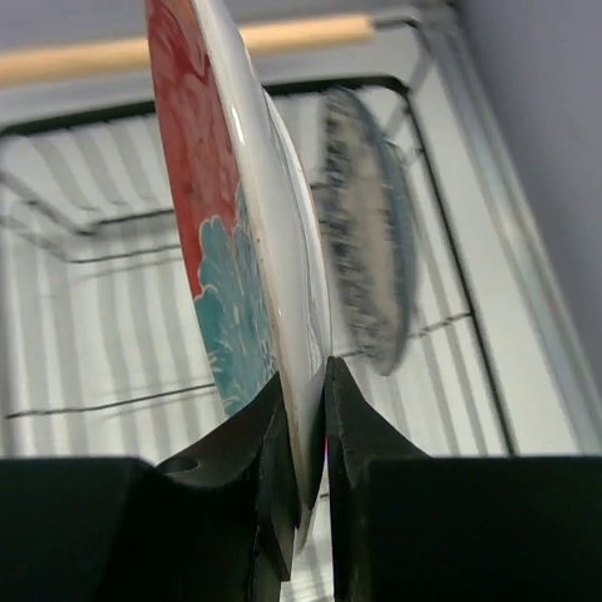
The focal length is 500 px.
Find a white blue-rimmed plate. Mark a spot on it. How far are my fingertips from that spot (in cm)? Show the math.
Where the fingertips would meet: at (315, 368), depth ~ 14.9 cm
White blue-rimmed plate: at (368, 252), depth ~ 39.1 cm
Ahead = object depth - fingertip depth = 39.1 - 14.9 = 24.2 cm
Right of the fingertips ~ 3.3 cm
Down from the fingertips ~ -6.0 cm
Distance = sqrt(ahead**2 + right**2 + down**2) = sqrt(24.2**2 + 3.3**2 + (-6.0)**2) = 25.2 cm
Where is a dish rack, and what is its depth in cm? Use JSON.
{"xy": [79, 60], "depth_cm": 30.2}
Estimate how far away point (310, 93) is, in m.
0.369
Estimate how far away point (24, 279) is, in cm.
45.7
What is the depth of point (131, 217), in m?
0.480
